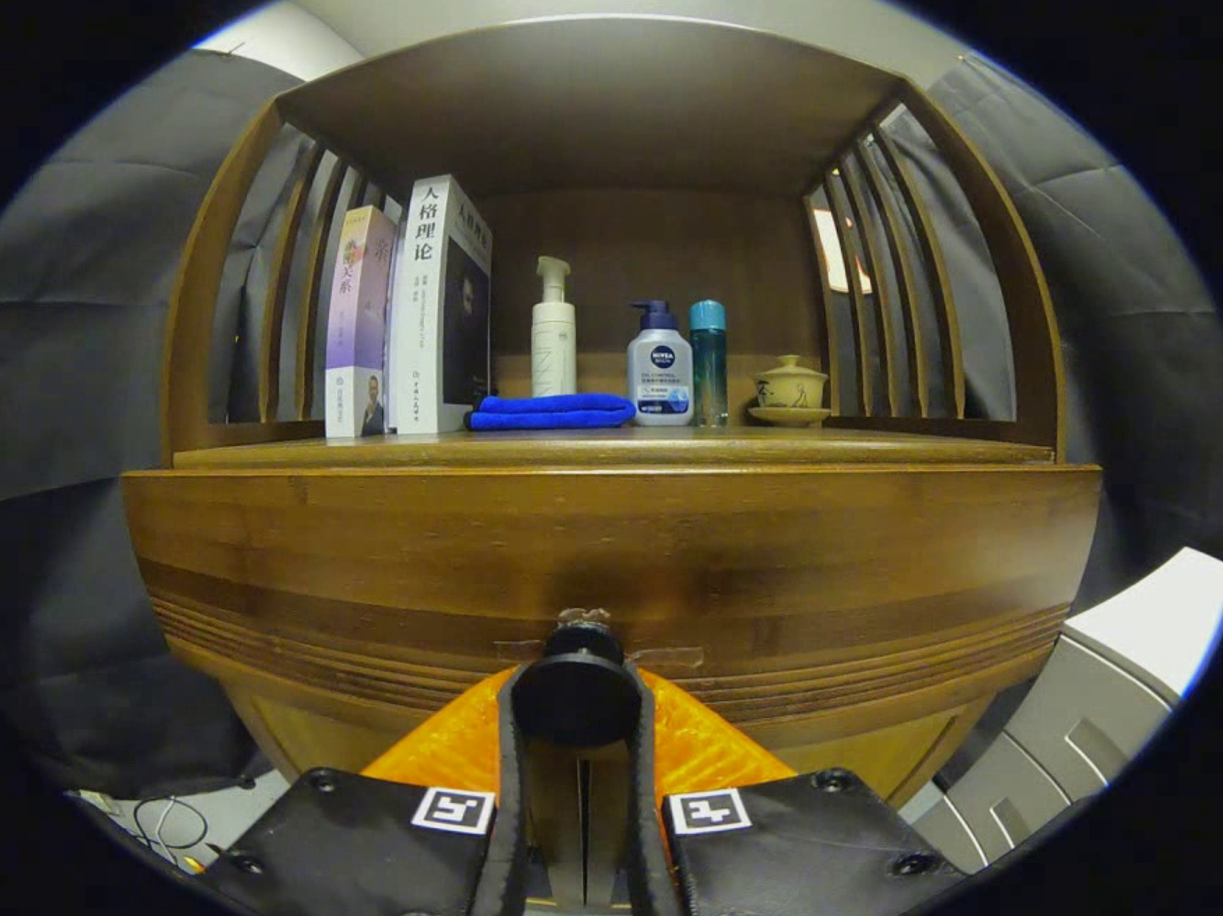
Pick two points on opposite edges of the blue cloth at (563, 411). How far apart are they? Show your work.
Real size ≈ 13.6 cm
Edges: (470, 414), (633, 409)
Size in pixels = √((633 − 470)² + (414 − 409)²) = 163 px
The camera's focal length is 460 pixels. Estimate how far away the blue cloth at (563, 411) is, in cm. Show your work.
Distance = focal length × real size ÷ size in pixels = 460 × 13.6 ÷ 163 = 38.4 cm
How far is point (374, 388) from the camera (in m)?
0.353
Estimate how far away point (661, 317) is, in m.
0.408
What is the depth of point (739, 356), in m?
0.506
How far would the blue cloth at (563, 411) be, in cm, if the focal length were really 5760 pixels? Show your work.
Distance = focal length × real size ÷ size in pixels = 5760 × 13.6 ÷ 163 = 480.6 cm
